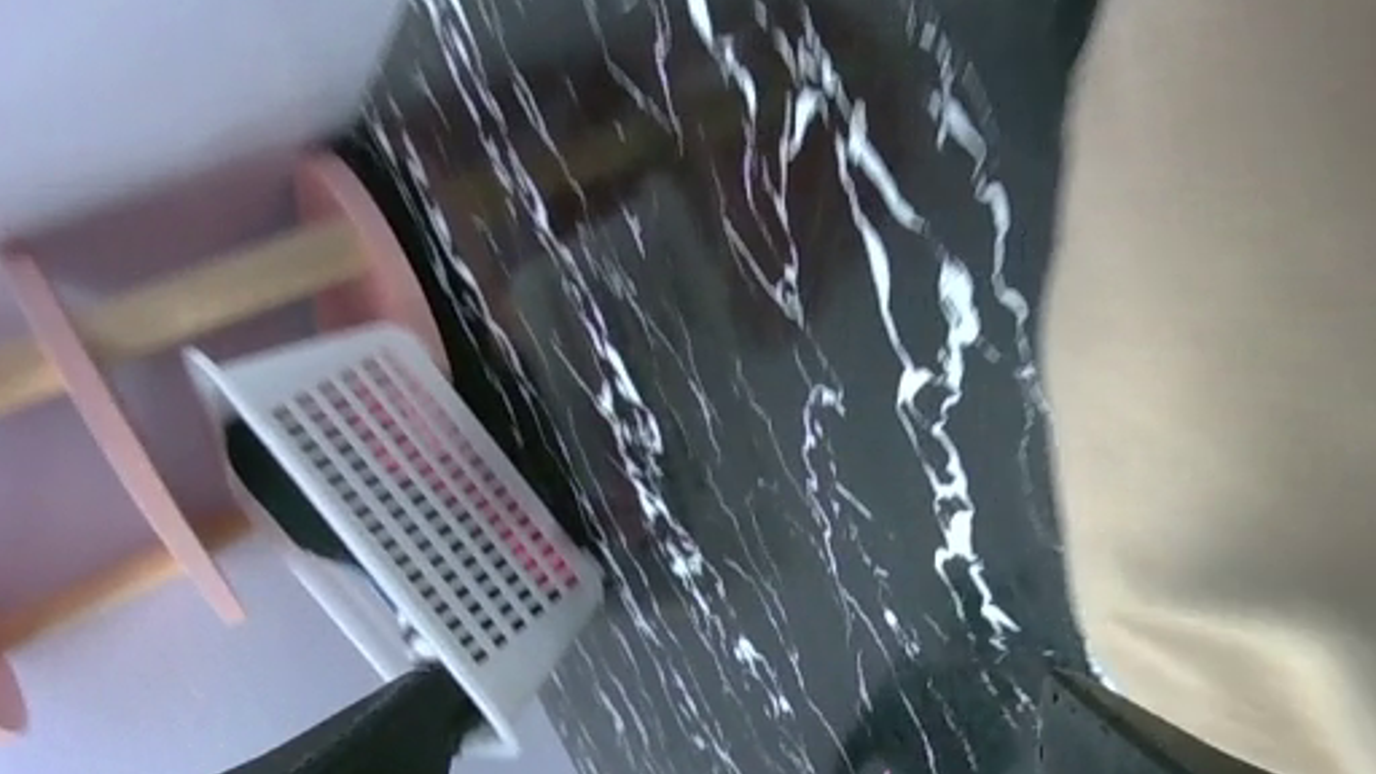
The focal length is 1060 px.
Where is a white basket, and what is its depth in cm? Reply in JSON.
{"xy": [407, 546], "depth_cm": 52.8}
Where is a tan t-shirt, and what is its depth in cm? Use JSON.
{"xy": [1334, 345], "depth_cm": 16.8}
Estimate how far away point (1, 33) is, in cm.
32.8
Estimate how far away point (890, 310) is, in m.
0.277
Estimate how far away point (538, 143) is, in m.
0.406
